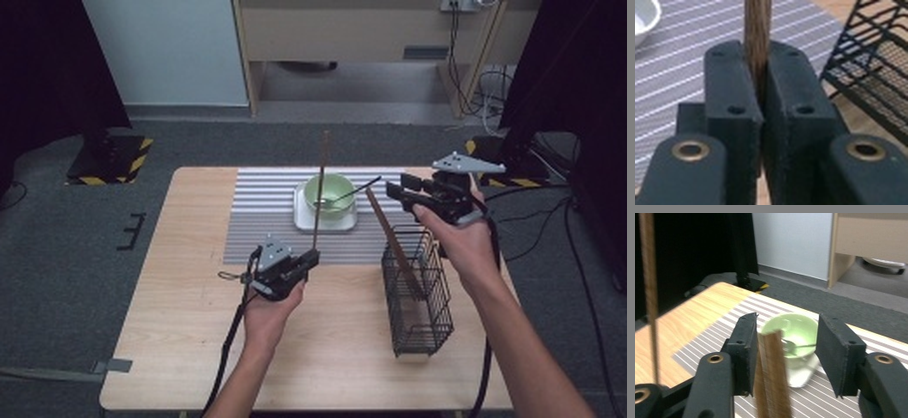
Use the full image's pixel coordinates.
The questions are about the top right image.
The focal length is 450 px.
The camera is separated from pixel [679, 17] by 0.328 metres.
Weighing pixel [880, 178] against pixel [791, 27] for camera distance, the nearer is pixel [880, 178].
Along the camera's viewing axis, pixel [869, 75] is 0.317 metres out.
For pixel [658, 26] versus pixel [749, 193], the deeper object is pixel [658, 26].
